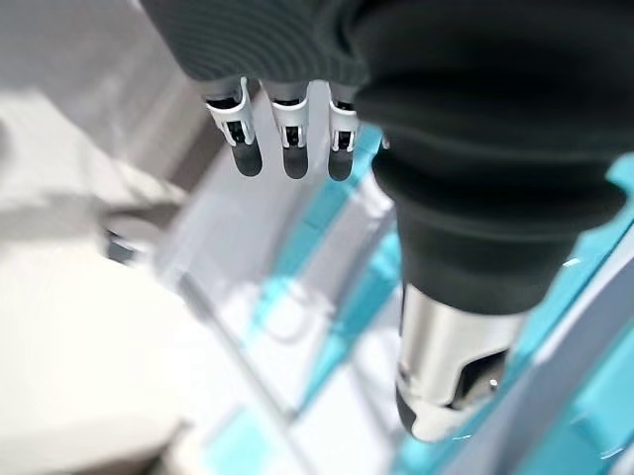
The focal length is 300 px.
Q: What's the camera depth reading for the point at (151, 36) (cm)?
A: 51.2 centimeters
Q: Checking: how far is the point at (582, 288) from my camera right now (cm)?
A: 20.8 centimeters
Q: How much more distant than the point at (579, 416) is the point at (38, 243) (cm)?
A: 36.5 centimeters
Q: What distance separates the point at (151, 36) from the point at (582, 288) (cm)?
A: 67.2 centimeters
Q: How far does the point at (54, 196) lie from the point of view of this shot (cm)?
A: 53.6 centimeters
Q: Okay, the point at (92, 142) versus the point at (616, 422): which one's closer to the camera?
A: the point at (616, 422)
Q: Please estimate how far the point at (92, 142) lies from the point at (54, 196). Report lengths in cm.
A: 11.6 centimeters
